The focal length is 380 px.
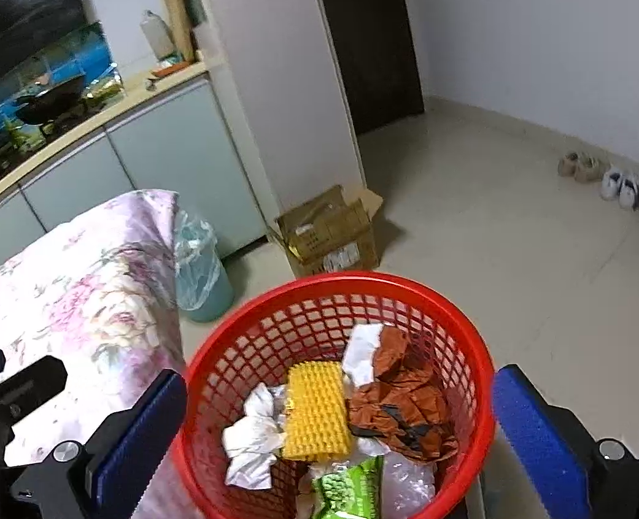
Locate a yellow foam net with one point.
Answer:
(316, 411)

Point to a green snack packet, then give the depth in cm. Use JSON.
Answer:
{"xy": [347, 500], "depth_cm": 20.7}

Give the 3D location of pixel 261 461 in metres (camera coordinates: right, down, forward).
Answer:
(-0.041, 0.137, 0.228)

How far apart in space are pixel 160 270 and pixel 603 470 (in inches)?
17.72

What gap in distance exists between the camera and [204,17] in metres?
0.861

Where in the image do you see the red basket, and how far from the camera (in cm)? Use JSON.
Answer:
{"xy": [337, 295], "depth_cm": 29.3}

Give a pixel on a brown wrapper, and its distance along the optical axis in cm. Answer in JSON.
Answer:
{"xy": [402, 408], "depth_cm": 22.2}

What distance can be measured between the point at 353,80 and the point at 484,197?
1094 millimetres

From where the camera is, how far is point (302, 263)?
1122 mm

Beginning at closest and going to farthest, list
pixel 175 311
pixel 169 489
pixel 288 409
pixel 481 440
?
1. pixel 481 440
2. pixel 169 489
3. pixel 288 409
4. pixel 175 311

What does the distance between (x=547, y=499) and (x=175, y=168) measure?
1325 millimetres

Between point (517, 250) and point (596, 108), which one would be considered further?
point (596, 108)

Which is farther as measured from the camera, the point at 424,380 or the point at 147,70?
the point at 147,70

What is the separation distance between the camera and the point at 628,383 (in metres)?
0.686

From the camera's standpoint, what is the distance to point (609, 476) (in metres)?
0.049

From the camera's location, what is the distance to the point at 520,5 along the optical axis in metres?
1.296

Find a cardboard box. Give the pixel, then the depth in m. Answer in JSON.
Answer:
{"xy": [328, 234], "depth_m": 1.122}

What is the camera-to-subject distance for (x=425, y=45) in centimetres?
199.8

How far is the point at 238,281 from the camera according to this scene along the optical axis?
139.8cm

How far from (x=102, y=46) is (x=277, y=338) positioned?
5.520 feet

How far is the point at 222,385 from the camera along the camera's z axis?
270mm

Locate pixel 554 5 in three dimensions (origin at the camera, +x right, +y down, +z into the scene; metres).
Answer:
(1.016, -1.140, 1.144)
